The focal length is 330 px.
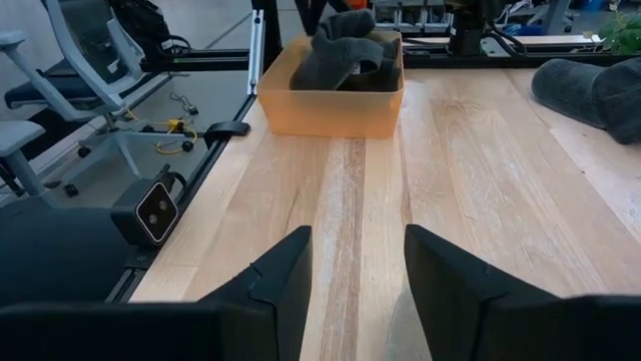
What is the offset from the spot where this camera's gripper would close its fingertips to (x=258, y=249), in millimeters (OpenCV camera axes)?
(-68, 42, 187)

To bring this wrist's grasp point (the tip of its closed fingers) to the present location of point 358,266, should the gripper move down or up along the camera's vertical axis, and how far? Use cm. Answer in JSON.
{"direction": "down", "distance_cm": 5.2}

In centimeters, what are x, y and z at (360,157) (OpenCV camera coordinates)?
(4.6, -3.0, 39.6)

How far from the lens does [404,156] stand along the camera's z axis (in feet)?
1.287

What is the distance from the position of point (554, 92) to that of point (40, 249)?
85.2 centimetres

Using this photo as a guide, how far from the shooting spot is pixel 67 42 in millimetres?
1314

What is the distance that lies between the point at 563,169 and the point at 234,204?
0.363 m

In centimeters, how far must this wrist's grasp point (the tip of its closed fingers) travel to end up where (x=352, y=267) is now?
17.4

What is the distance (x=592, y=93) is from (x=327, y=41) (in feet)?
1.177

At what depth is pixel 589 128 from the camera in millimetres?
416

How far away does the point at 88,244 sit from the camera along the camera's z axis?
55.0 centimetres

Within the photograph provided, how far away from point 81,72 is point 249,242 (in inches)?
60.31

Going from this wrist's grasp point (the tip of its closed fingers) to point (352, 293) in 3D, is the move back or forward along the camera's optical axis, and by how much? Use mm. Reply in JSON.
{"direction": "forward", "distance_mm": 147}

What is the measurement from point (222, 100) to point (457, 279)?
2.728 meters

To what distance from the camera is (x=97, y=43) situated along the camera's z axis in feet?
4.770

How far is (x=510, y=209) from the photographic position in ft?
1.037

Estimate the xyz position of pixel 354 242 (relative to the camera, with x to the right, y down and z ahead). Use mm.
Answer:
(29, 54, 296)

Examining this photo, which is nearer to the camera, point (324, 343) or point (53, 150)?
point (324, 343)

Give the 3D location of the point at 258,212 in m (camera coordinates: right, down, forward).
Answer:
(-0.065, 0.030, 0.333)

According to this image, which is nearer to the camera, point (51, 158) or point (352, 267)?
point (352, 267)

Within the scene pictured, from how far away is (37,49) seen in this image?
1.748 metres

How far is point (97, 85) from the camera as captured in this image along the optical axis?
1.421 m

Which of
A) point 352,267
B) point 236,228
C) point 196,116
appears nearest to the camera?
point 352,267

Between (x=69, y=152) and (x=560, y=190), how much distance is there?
2.475 metres

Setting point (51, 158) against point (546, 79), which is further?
point (51, 158)

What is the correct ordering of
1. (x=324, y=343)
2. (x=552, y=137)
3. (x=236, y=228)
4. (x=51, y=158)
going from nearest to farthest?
(x=324, y=343) < (x=236, y=228) < (x=552, y=137) < (x=51, y=158)

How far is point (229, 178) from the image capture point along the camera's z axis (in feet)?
1.246
